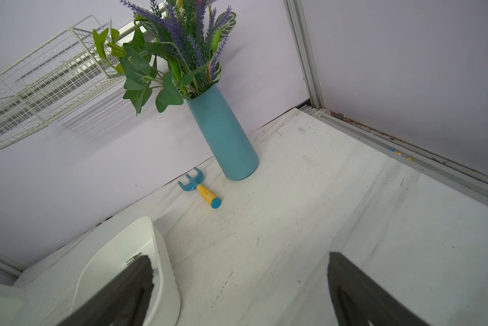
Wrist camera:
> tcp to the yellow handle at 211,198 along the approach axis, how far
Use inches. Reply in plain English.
In the pointing direction, the distance still to close between the jaws and the yellow handle at 211,198 is 11.0 in.
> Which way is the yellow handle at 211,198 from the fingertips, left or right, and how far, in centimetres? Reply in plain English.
Taken left-right from the claw, the yellow handle at 211,198 is located 6.5 cm left.
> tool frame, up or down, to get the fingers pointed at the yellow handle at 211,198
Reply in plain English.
To aim directly at the yellow handle at 211,198, the end effector must shift, in its own frame, down.
